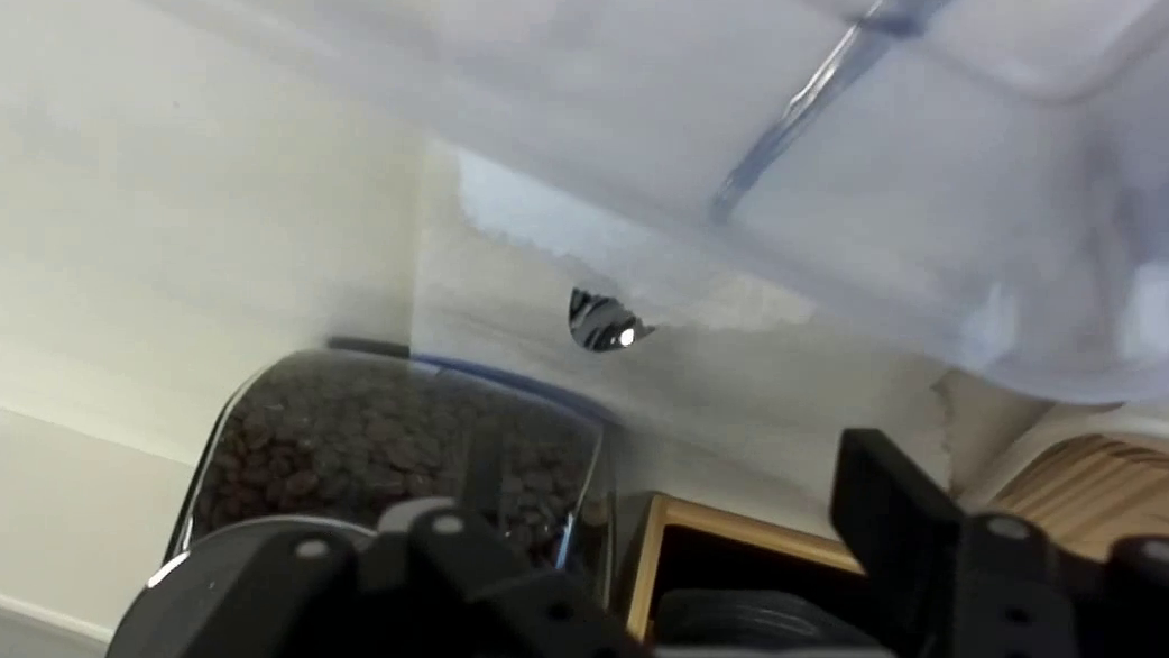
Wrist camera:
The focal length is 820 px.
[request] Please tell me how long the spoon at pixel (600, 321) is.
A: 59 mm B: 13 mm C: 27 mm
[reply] C
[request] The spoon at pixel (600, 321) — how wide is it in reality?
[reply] 19 mm
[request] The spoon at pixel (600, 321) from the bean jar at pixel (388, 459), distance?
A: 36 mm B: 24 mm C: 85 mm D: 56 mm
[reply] C
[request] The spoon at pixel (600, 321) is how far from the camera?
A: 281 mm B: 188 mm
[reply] A
